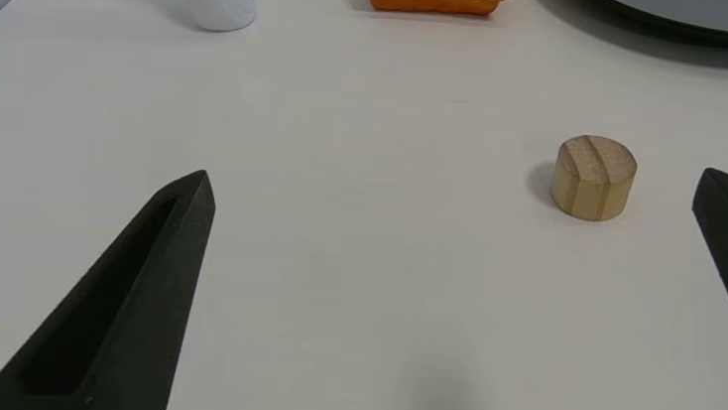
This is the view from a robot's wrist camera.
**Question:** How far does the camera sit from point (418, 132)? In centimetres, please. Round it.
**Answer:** approximately 31cm

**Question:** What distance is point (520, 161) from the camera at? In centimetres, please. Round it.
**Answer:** approximately 29cm

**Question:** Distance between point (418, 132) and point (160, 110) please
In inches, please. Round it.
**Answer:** approximately 5in

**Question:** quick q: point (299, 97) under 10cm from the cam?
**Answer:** no

